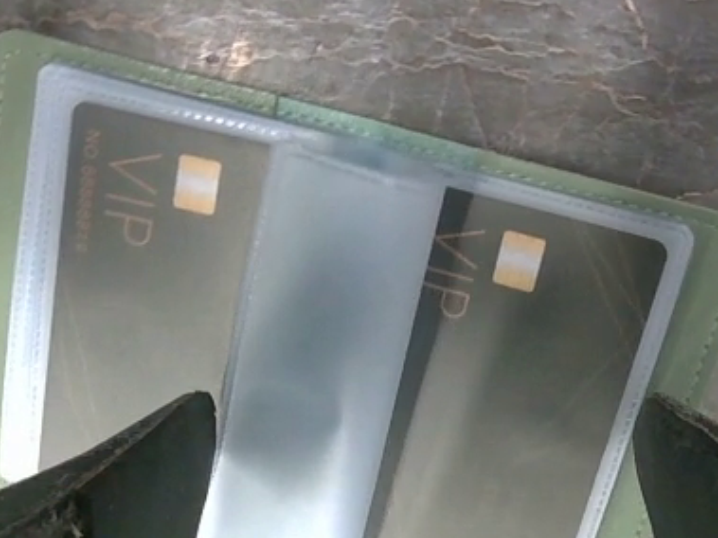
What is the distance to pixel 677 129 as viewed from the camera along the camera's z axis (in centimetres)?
15.3

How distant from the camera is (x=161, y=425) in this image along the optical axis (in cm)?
12.7

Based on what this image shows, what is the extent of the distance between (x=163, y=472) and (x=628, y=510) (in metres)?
0.112

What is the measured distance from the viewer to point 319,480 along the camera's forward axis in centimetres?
15.7

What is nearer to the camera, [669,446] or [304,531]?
[669,446]

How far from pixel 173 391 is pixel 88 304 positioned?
2.7cm

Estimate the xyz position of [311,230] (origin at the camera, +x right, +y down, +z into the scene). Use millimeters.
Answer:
(-9, -8, 151)

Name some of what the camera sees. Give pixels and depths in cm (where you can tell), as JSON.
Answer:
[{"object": "card holder", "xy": [700, 341], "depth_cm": 16.2}, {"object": "blurred clear pocket", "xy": [313, 381]}]

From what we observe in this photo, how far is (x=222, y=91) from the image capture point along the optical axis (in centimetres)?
16.2

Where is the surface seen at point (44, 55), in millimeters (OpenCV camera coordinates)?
(-65, -44, 164)

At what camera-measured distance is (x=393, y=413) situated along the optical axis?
17.3cm

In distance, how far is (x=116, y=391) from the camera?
17.8 centimetres

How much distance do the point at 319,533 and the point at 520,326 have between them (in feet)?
0.209

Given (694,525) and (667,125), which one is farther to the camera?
(667,125)

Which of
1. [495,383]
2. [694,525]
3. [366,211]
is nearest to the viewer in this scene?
[694,525]

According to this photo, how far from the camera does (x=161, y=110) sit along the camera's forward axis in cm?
16.4

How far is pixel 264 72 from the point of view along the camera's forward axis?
0.525ft

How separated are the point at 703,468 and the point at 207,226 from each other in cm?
11.2
